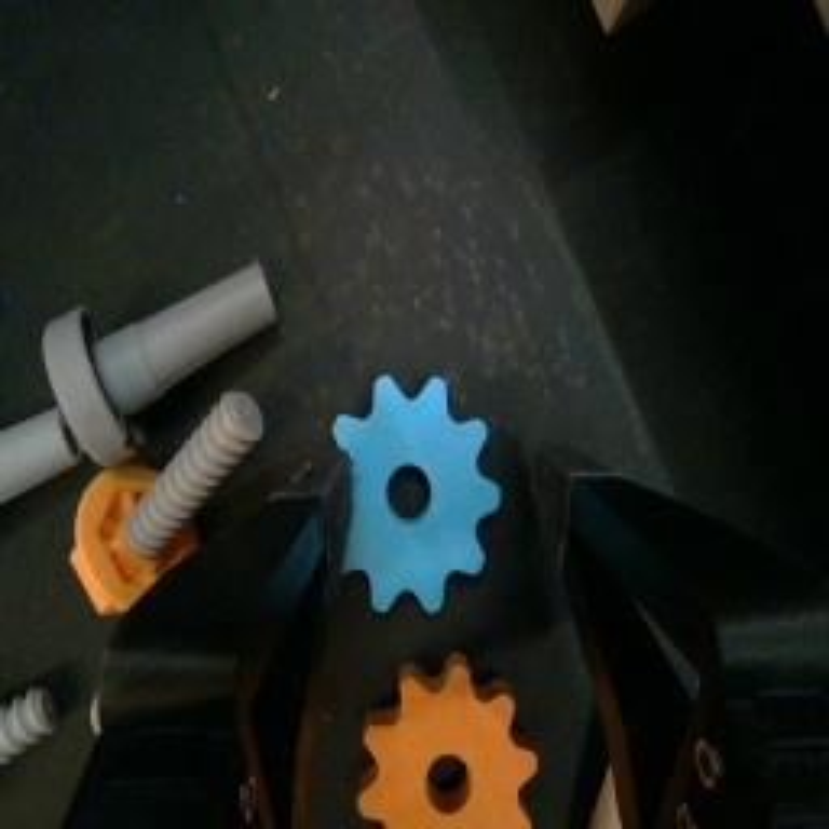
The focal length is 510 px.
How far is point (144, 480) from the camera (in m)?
0.140
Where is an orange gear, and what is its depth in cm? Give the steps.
Position in the image: (451, 756)
Edge pixels: (364, 741), (516, 741)
Apparent span = 516 - 364 = 152 px
Actual span ≈ 4.4 cm
Distance from the camera = focal length × actual span / apparent span = 510 × 4.4 / 152 = 14.8 cm
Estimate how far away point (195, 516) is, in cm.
14.8
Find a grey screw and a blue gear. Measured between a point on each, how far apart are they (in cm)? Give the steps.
Grey screw: pixel (231, 429), depth ≈ 11.4 cm
Blue gear: pixel (396, 555), depth ≈ 14.5 cm
Difference across the image ≈ 4.5 cm
Depth difference = 14.5 - 11.4 = 3.1 cm
Distance = √(difference across the image² + depth difference²) = √(4.5² + 3.1²) = 5.5 cm
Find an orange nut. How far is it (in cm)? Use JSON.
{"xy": [108, 568], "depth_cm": 12.4}
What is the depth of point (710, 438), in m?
0.154
